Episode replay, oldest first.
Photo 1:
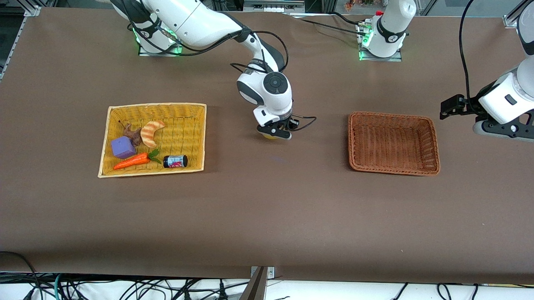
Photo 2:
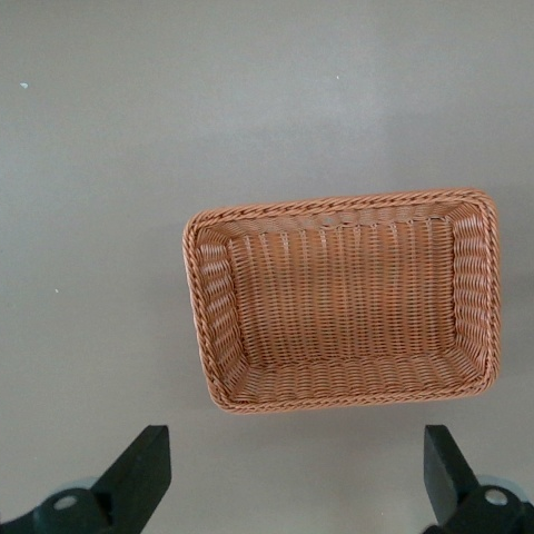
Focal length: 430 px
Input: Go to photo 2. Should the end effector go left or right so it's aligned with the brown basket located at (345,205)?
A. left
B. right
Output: B
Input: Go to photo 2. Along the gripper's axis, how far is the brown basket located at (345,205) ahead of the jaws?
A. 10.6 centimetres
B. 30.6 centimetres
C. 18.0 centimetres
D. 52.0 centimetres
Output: B
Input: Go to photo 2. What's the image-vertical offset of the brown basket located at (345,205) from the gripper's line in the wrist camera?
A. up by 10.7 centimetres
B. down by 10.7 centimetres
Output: A
